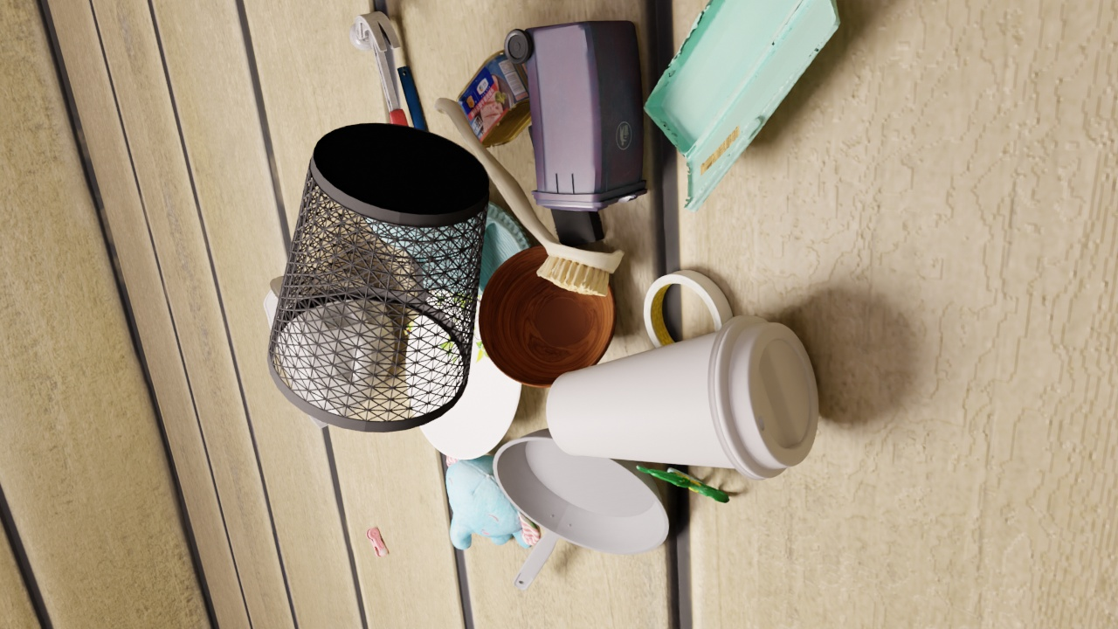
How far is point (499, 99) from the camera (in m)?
0.81
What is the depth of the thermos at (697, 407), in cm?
69.8
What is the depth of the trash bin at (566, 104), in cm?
72.7
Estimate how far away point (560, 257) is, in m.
0.77
